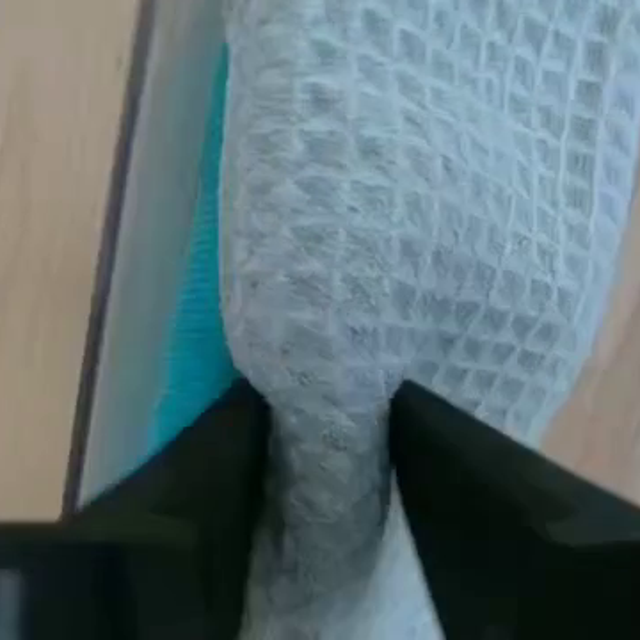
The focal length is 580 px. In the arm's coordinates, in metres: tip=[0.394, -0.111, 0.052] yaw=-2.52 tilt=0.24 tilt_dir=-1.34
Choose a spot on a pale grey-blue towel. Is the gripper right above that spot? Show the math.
Pale grey-blue towel: pixel (326, 452)
Where the gripper would land: (319, 416)
Gap right in the image ≈ -0.002 m
Gap up in the image ≈ 0.000 m
Image right, in the arm's axes = (cos(yaw), sin(yaw)) = (cos(-2.52), sin(-2.52)) = (-0.813, -0.582)
Image up, in the arm's axes = (-sin(yaw), cos(yaw)) = (0.582, -0.813)
Move = gap right · image right + gap up · image up = -0.002 · (-0.813, -0.582) + 0.000 · (0.582, -0.813) = (0.002, 0.001) m
Goal = tip + move = (0.394, -0.111) + (0.002, 0.001) = (0.396, -0.110) m
Length of the move = √(0.002² + 0.001²) = 0.002 m
Lined up (within 0.02 m)? 0.002 < 0.02, so yes
